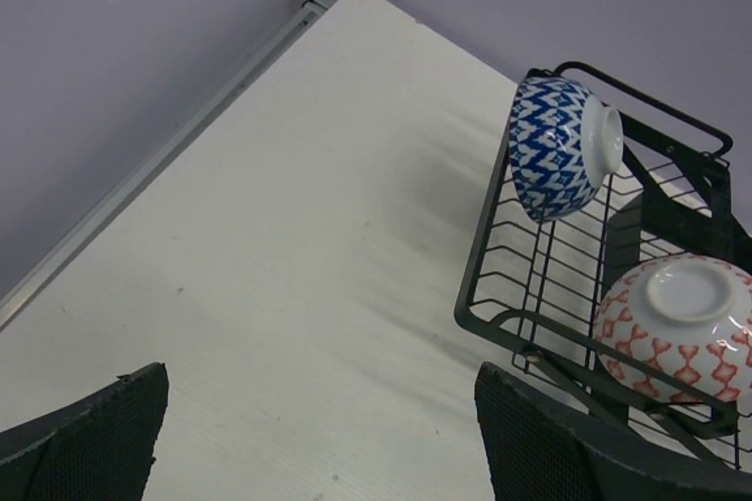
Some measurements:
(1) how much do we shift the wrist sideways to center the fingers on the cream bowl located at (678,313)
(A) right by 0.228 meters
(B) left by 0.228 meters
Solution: A
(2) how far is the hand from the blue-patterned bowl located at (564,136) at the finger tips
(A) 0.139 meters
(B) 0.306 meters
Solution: B
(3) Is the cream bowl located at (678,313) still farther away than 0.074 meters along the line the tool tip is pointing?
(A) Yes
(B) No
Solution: A
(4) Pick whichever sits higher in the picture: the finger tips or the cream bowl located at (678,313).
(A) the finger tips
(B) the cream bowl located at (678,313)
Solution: B
